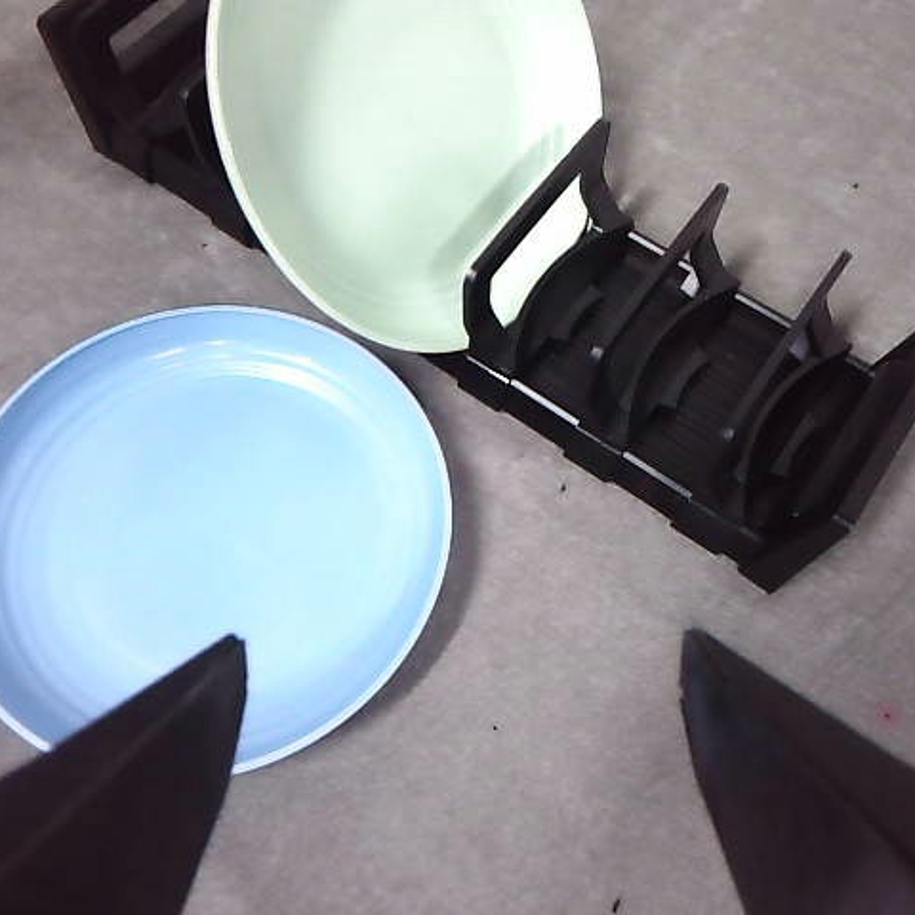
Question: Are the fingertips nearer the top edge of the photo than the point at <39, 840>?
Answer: Yes.

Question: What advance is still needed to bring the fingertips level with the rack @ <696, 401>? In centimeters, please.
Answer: It's 27.2 cm.

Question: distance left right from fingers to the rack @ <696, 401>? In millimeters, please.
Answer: Probably 107 mm to the right.

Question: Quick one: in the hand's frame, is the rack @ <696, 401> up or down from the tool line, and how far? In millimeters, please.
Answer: It's 48 mm down in the gripper's frame.

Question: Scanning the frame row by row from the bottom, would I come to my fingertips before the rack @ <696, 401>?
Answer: Yes.

